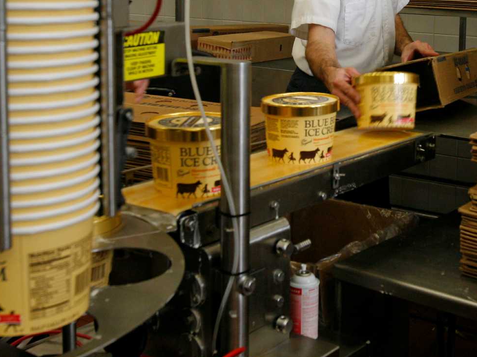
Q1. Quick check: width of the spray can at (304, 302)? Reply in plain English.
A1. A grasp on the spray can at (304, 302) requires a jaw opening of about 0.06 meters.

Q2. Compare the cardboard box at (445, 76) with the spray can at (304, 302): which one is closer to the camera? Reply in plain English.
A2. Of the cardboard box at (445, 76) and the spray can at (304, 302), nearest the camera position is the spray can.

Q3. Along whichever side is longest, how long is the gold ice cream lid at (300, 104)? Reply in plain English.
A3. End to end, the gold ice cream lid at (300, 104) spans about 0.17 meters.

Q4. What's the depth of the gold ice cream lid at (300, 104) in this frame? Reply in plain English.
A4. The gold ice cream lid at (300, 104) is at a depth of 2.30 meters.

